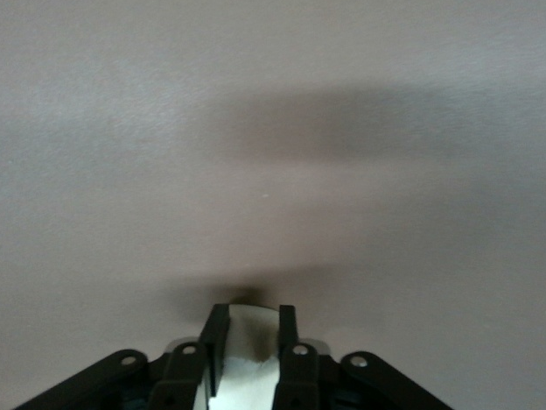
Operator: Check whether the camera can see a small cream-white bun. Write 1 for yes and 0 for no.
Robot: 1
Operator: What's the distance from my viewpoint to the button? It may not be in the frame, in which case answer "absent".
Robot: absent
